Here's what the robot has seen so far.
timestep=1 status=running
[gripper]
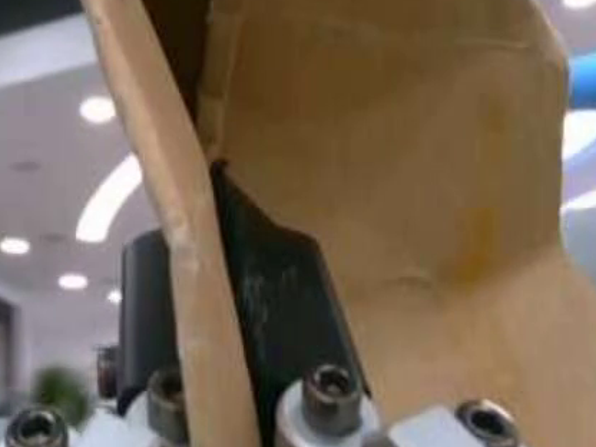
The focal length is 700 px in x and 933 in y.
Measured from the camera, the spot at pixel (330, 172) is 19.3 centimeters away.
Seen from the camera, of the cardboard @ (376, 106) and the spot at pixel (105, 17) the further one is the cardboard @ (376, 106).
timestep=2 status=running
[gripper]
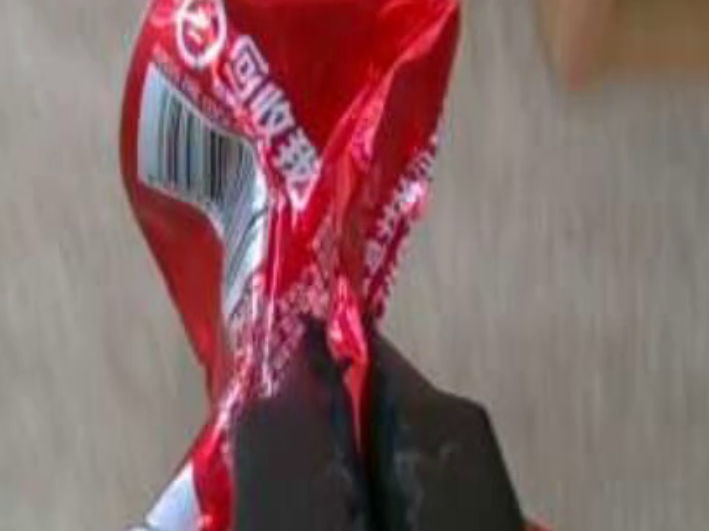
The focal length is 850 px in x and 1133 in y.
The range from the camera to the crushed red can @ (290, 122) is 13.7 centimeters.
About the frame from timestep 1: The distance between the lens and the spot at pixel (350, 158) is 19.5 centimeters.
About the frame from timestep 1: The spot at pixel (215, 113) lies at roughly 17.4 centimeters from the camera.
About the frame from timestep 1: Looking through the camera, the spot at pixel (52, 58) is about 453.4 centimeters away.
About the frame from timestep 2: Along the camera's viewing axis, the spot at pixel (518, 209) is 45.7 centimeters out.
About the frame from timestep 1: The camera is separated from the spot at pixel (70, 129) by 506.9 centimeters.
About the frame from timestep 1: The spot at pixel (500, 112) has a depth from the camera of 20.7 centimeters.
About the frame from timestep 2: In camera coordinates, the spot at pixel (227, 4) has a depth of 13.6 centimeters.
